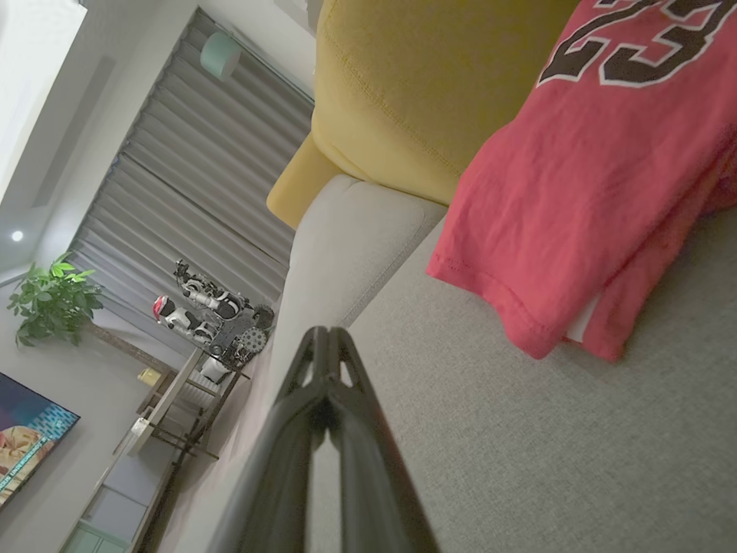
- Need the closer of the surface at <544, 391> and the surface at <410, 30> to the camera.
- The surface at <544, 391>
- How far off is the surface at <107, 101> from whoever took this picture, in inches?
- 126.6 inches
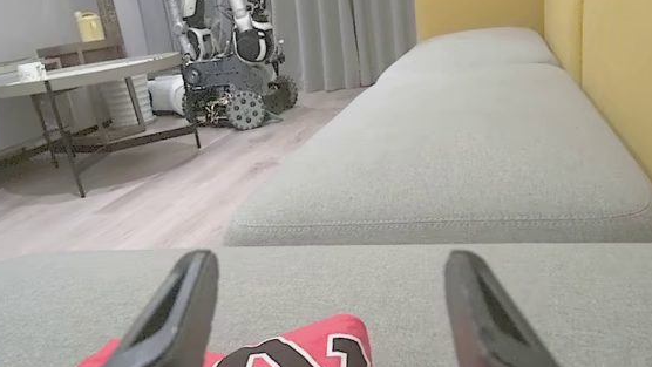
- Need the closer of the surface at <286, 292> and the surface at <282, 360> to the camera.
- The surface at <282, 360>
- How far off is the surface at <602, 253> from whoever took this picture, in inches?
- 18.2 inches
